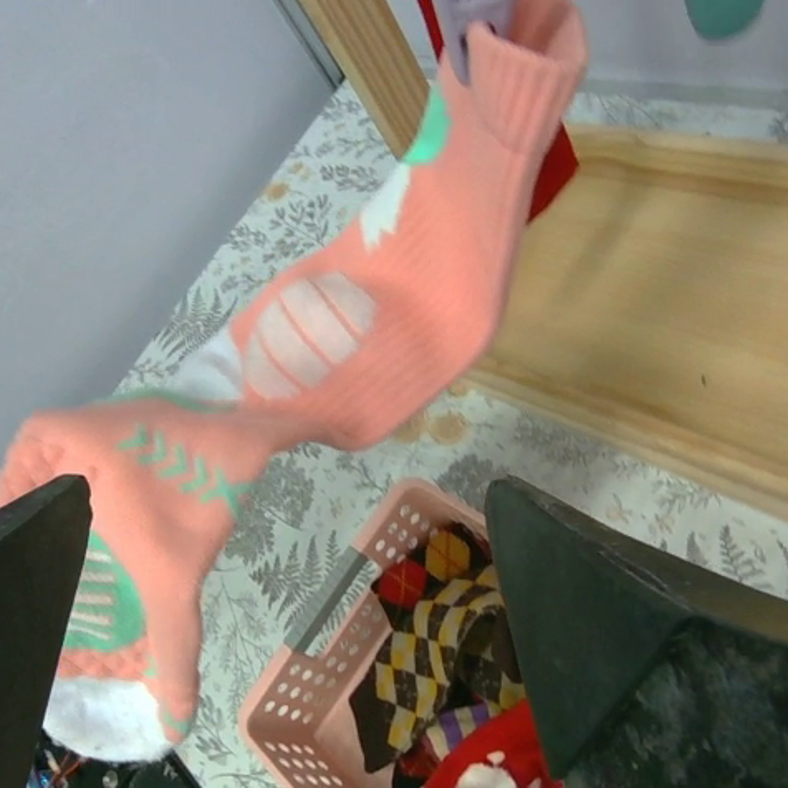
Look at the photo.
gripper pushed 2 in where it points... still short of the basket @ x=297, y=714?
Yes.

Looking at the gripper, is the pink sock @ x=365, y=328 off to its left or its right?
right

Determine the axial distance between the fingertips and the pink sock @ x=365, y=328. (in inches)
4.3

How far must the arm move sideways so the gripper is aligned with the basket @ x=297, y=714, in inches?
right: 0.2

